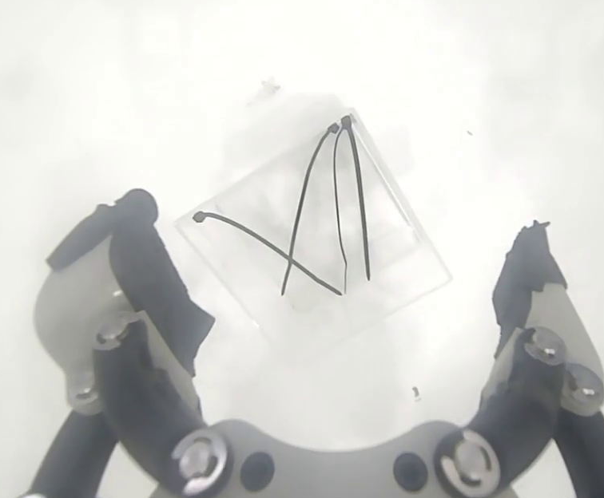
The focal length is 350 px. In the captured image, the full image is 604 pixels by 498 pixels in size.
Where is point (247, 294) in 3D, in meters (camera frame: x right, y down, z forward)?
(-0.031, 0.025, 0.219)

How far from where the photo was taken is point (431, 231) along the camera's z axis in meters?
0.20

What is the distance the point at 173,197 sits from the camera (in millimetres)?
201

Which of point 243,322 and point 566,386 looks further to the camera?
point 243,322

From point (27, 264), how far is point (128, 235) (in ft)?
0.52

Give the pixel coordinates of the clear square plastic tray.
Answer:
[391, 281]

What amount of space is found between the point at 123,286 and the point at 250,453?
0.05m

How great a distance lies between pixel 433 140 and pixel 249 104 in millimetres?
99

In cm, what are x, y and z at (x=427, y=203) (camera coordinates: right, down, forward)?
(7.2, -2.6, 19.3)

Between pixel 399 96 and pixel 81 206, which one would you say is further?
pixel 81 206

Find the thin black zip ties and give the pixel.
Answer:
[360, 200]

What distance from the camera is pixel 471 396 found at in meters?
0.24

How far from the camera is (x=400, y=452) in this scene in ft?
0.21

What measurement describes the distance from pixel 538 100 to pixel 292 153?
5.24 inches

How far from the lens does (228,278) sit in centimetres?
21.6

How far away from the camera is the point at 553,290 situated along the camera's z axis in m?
0.09

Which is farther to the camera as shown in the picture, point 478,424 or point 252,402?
point 252,402

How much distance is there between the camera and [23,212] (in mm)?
211

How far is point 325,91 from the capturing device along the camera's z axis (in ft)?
0.57
